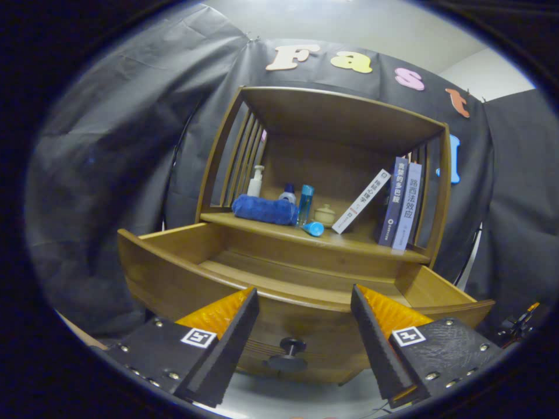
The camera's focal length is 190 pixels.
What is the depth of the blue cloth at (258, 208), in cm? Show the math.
Actual size ≈ 17.1 cm
Endpoints: (231, 205), (297, 214)
Size in pixels = √((297 - 231)² + (214 - 205)²) = 67 px
Distance = focal length × actual size / size in pixels = 190 × 17.1 / 67 = 48.5 cm
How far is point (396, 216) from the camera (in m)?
0.453
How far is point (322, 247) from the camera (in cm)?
37.0
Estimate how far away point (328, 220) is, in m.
0.605
